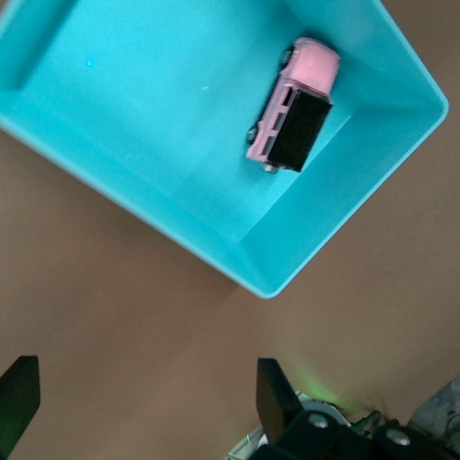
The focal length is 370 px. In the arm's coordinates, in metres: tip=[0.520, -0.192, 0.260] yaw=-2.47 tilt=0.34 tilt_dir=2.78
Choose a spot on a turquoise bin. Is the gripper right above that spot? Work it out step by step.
Turquoise bin: pixel (139, 95)
Going straight down, the gripper lands at: (121, 193)
Offset right in the image ≈ 0.024 m
Offset up in the image ≈ 0.100 m
Image right, in the arm's axes = (cos(yaw), sin(yaw)) = (cos(-2.47), sin(-2.47)) = (-0.783, -0.622)
Image up, in the arm's axes = (-sin(yaw), cos(yaw)) = (0.622, -0.783)
Move = offset right × image right + offset up × image up = 0.024 × (-0.783, -0.622) + 0.100 × (0.622, -0.783) = (0.043, -0.093) m
New position = tip + move = (0.520, -0.192) + (0.043, -0.093) = (0.563, -0.285) m
Length of the move = √(0.043² + (-0.093)²) = 0.102 m
Lined up (within 0.02 m)? 0.102 ≥ 0.02, so no
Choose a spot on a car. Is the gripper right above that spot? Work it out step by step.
Car: pixel (282, 138)
Going straight down, the gripper lands at: (121, 193)
Offset right in the image ≈ 0.157 m
Offset up in the image ≈ 0.061 m
Image right, in the arm's axes = (cos(yaw), sin(yaw)) = (cos(-2.47), sin(-2.47)) = (-0.783, -0.622)
Image up, in the arm's axes = (-sin(yaw), cos(yaw)) = (0.622, -0.783)
Move = offset right × image right + offset up × image up = 0.157 × (-0.783, -0.622) + 0.061 × (0.622, -0.783) = (-0.085, -0.145) m
New position = tip + move = (0.520, -0.192) + (-0.085, -0.145) = (0.435, -0.337) m
Length of the move = √((-0.085)² + (-0.145)²) = 0.168 m
Lined up (within 0.02 m)? 0.168 ≥ 0.02, so no
